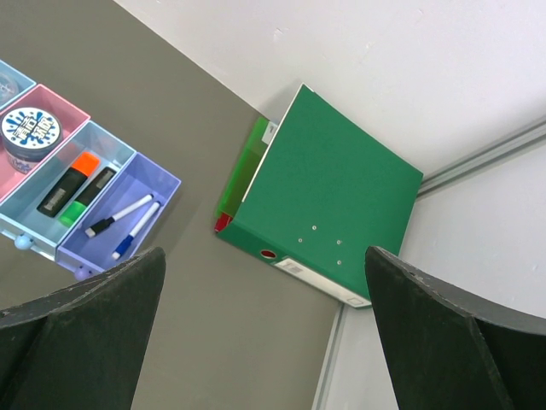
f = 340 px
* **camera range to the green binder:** 0.58 metres
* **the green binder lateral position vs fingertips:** right: 0.10 metres
